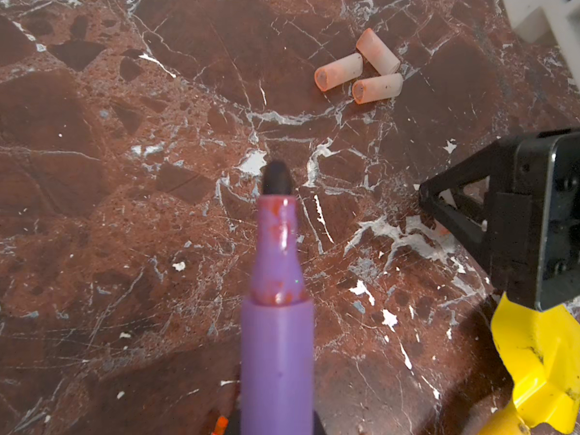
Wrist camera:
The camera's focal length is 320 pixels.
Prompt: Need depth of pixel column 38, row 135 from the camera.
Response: Around 0.185 metres

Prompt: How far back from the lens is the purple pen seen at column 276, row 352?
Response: Around 0.059 metres

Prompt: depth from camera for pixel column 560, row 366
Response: Around 0.184 metres

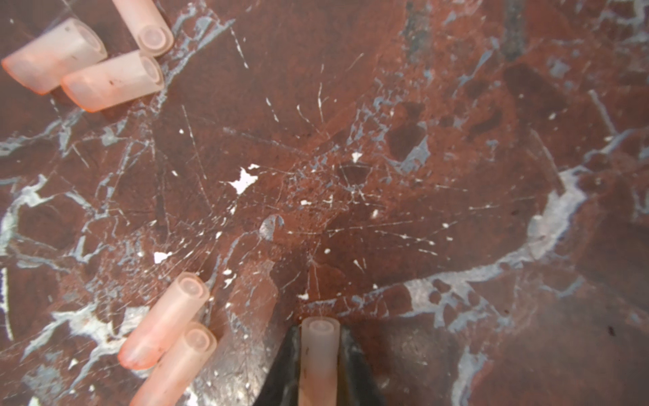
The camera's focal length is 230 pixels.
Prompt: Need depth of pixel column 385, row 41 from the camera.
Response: Around 0.104 metres

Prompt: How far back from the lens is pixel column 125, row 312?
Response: Around 0.105 metres

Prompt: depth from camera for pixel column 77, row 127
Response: Around 0.111 metres

